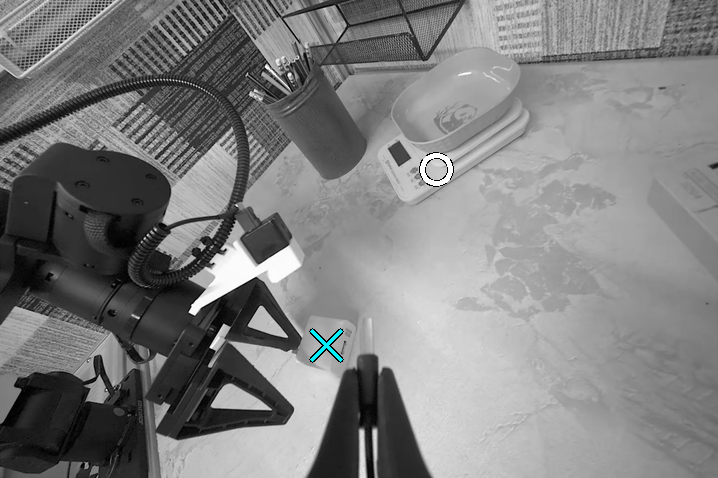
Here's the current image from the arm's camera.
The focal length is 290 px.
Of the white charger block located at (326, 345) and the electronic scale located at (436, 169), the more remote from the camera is the electronic scale.
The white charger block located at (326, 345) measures 6 cm across.
